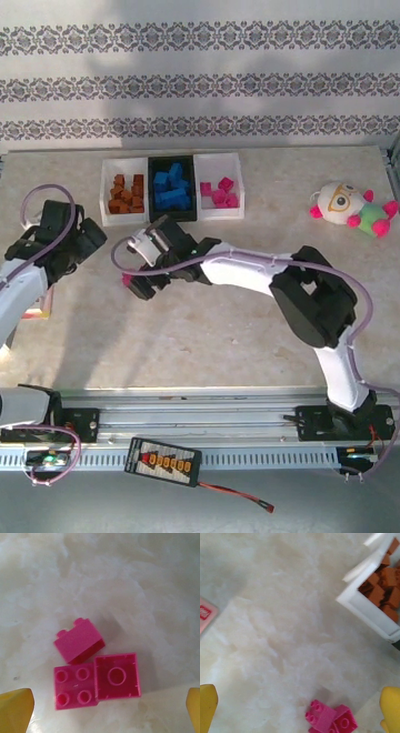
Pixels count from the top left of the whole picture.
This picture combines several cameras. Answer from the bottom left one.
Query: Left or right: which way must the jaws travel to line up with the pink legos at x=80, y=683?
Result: left
